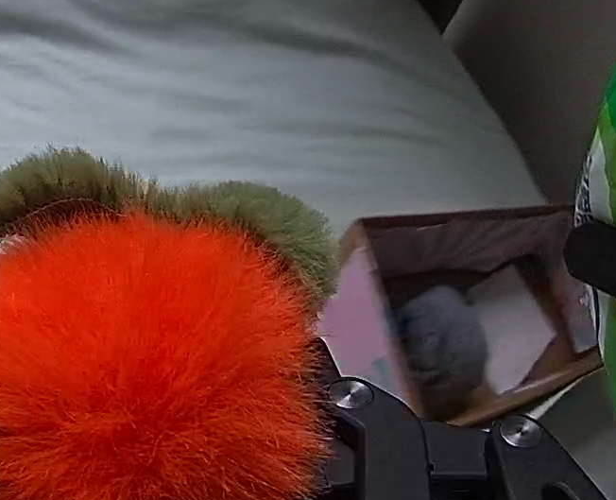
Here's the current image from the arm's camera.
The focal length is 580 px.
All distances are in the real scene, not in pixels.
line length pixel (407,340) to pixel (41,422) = 0.423 m
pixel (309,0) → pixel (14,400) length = 0.689 m
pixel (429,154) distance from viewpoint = 0.664 m
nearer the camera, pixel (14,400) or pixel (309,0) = pixel (14,400)
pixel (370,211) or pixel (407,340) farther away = pixel (370,211)
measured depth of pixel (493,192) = 0.681 m
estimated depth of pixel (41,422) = 0.066 m
